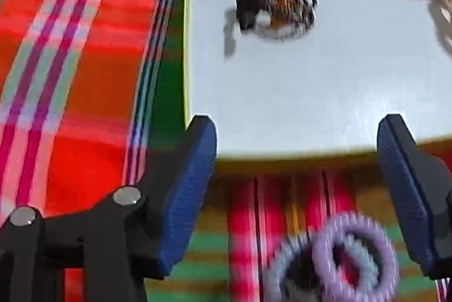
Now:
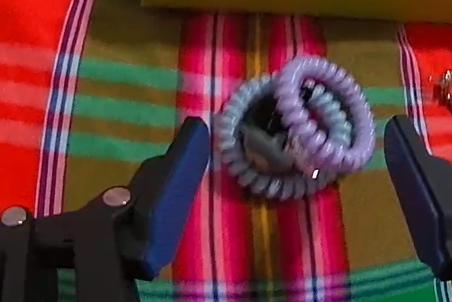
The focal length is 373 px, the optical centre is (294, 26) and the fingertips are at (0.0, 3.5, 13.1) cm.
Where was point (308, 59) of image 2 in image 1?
[339, 217]
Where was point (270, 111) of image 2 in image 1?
[309, 275]
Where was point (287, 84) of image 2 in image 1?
[322, 249]
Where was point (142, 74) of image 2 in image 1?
[196, 240]
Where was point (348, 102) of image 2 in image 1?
[375, 246]
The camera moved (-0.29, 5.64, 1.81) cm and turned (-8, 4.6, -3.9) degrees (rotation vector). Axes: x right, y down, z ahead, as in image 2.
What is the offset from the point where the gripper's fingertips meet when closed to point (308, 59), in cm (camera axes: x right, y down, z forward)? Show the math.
In image 1: (339, 217)
Lens distortion: too large to triangulate
Depth by eye ≈ 15.6 cm
Right of the camera = (x − centre x) × depth / focal length = (308 − 294) × 15.6 / 373 = 0.6 cm
Down from the camera = (y − centre y) × depth / focal length = (59 − 26) × 15.6 / 373 = 1.4 cm
Offset = (right, down, depth) − fingertips = (0.6, 1.4, 15.6) − (0.0, 3.5, 13.1) = (0.6, -2.1, 2.5) cm
If I closed now, would that point be between the fingertips? no
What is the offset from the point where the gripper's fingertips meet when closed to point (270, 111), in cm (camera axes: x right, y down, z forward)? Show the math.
In image 1: (309, 275)
Lens distortion: too large to triangulate
Depth by eye ≈ 13.7 cm
Right of the camera = (x − centre x) × depth / focal length = (270 − 294) × 13.7 / 373 = -0.9 cm
Down from the camera = (y − centre y) × depth / focal length = (111 − 26) × 13.7 / 373 = 3.1 cm
Offset = (right, down, depth) − fingertips = (-0.9, 3.1, 13.7) − (0.0, 3.5, 13.1) = (-0.9, -0.4, 0.6) cm
If I closed now, would that point be between the fingertips? maybe
